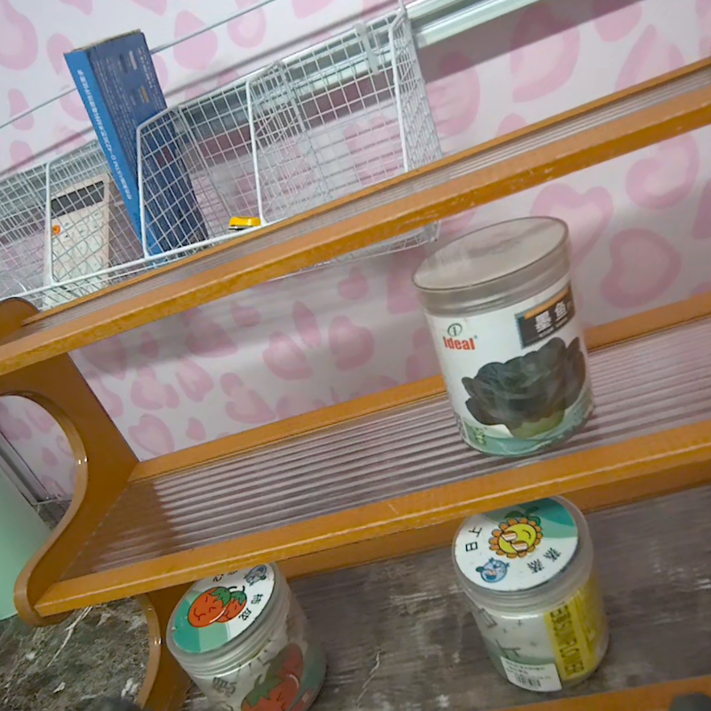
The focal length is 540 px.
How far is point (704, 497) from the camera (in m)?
0.43
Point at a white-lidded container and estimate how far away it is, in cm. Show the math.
Position in the image: (523, 558)
Endpoints: (473, 612), (596, 584)
Apparent size = sqrt((596 - 473)**2 + (612 - 584)**2) = 126 px
Real size ~ 7.4 cm
Distance = focal length * real size / apparent size = 540 * 7.4 / 126 = 31.7 cm
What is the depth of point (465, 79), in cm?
47.5
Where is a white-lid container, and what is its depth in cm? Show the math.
Position in the image: (496, 293)
Endpoints: (439, 361), (578, 319)
Apparent size = sqrt((578 - 439)**2 + (361 - 319)**2) = 145 px
Real size ~ 7.5 cm
Distance = focal length * real size / apparent size = 540 * 7.5 / 145 = 27.9 cm
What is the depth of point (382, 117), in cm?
50.4
